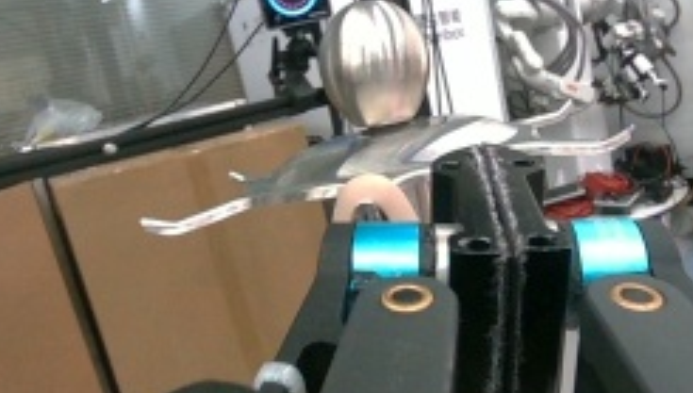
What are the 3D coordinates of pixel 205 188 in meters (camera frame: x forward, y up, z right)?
(1.891, 0.027, -0.412)

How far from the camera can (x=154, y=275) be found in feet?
6.036

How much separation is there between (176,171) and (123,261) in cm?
29.0

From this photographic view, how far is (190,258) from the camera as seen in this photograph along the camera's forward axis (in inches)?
74.11

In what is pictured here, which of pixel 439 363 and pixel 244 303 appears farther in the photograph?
pixel 244 303

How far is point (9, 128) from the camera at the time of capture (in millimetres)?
2187

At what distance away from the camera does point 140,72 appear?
2.385 m

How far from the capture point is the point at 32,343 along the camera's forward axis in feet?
5.611

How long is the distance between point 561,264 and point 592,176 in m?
2.901

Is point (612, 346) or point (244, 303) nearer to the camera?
point (612, 346)

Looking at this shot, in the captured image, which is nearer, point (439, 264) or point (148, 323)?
point (439, 264)

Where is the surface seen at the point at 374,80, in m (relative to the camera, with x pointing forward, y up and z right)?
(0.169, 0.032, 0.008)

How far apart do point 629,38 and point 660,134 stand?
613 millimetres

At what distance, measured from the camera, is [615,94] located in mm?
2713

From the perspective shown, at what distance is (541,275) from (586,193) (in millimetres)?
2899

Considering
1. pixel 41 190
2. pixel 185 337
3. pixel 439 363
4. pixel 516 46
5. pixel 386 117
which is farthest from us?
pixel 516 46

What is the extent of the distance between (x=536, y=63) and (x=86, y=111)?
175.2 cm

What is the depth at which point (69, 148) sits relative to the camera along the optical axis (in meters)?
1.072

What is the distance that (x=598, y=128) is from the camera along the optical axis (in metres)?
2.809

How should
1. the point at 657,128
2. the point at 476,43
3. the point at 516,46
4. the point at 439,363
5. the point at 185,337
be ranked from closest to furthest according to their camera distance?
the point at 439,363, the point at 185,337, the point at 476,43, the point at 516,46, the point at 657,128

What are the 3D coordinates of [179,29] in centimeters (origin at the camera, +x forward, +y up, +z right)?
(245.1, 64.9, -63.7)

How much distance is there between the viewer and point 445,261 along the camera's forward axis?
8.6 cm

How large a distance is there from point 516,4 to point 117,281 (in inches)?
77.80
